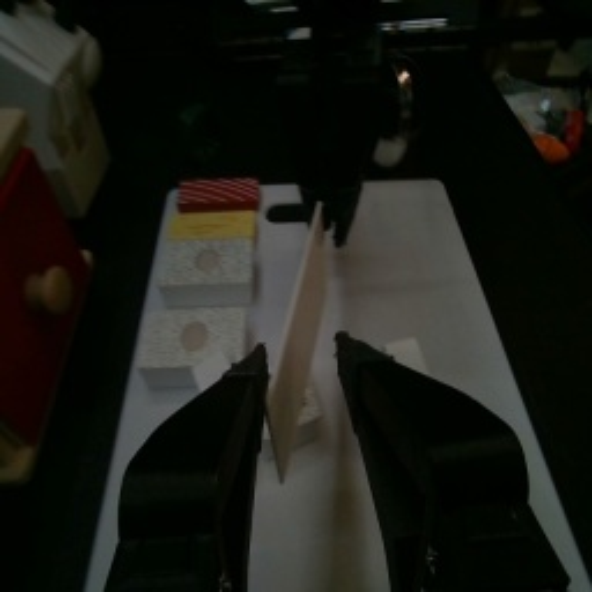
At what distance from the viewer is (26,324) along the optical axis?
8.30 inches

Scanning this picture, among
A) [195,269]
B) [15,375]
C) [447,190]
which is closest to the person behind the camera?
[15,375]

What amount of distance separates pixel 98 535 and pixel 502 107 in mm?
477

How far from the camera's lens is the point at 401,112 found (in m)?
0.32

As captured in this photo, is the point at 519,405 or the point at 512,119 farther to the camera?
the point at 512,119

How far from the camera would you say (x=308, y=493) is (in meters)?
0.21

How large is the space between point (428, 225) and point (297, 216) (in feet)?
0.38

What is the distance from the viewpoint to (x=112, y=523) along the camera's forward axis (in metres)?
0.20

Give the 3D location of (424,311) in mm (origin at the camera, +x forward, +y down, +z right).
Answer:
(269, 7, 95)

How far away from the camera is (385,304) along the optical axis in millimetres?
273

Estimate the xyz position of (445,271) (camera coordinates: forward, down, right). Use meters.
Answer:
(0.287, -0.016, 0.117)

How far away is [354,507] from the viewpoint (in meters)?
0.20

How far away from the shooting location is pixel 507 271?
287mm

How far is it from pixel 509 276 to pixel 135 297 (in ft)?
0.96

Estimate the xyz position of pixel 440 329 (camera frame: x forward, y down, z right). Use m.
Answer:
(0.261, 0.017, 0.104)

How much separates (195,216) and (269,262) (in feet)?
0.24

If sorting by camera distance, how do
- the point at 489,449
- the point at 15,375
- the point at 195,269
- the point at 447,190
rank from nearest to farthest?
1. the point at 489,449
2. the point at 15,375
3. the point at 195,269
4. the point at 447,190

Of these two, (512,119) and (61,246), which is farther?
(512,119)

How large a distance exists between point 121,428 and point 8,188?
0.12 m

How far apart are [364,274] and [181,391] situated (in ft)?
0.50

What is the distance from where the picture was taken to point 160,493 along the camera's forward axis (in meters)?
0.07

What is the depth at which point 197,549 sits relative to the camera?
69 mm
